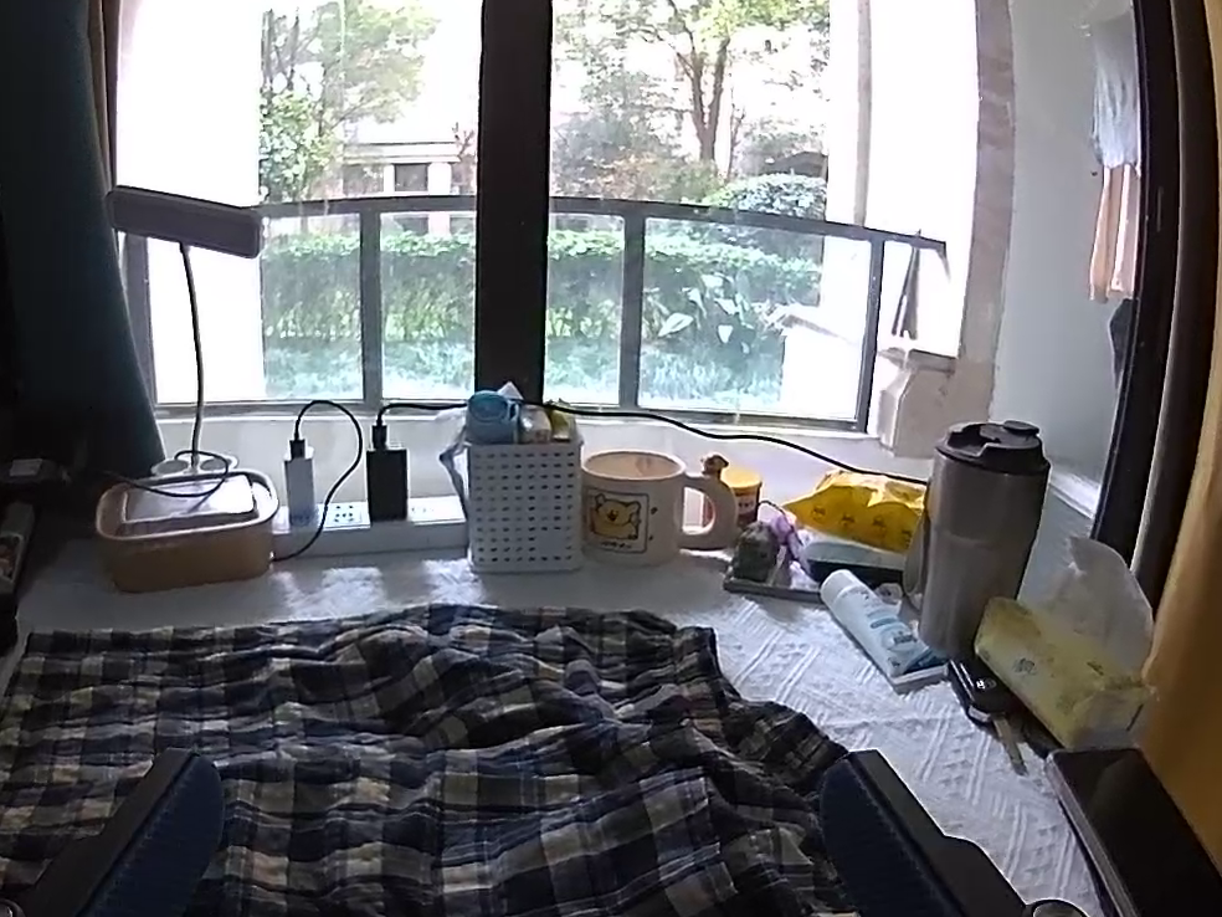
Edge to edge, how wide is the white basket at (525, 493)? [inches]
3.7 in.

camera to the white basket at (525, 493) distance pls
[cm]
63.0 cm.

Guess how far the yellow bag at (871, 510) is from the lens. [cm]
60.2 cm.

